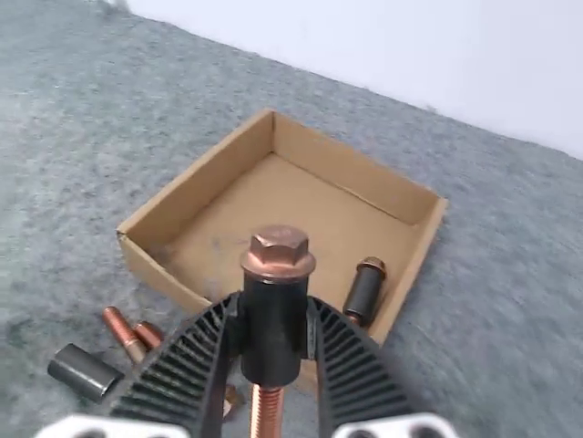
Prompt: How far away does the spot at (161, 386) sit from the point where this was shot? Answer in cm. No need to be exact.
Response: Close to 9 cm.

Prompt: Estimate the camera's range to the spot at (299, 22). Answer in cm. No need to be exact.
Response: It's about 39 cm away.

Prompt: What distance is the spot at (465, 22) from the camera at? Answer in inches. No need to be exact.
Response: Maybe 13 in.

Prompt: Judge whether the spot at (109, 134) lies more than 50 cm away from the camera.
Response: no

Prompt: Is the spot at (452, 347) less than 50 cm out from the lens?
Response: yes

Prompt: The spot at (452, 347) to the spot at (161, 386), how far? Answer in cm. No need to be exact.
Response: Straight line: 22 cm.

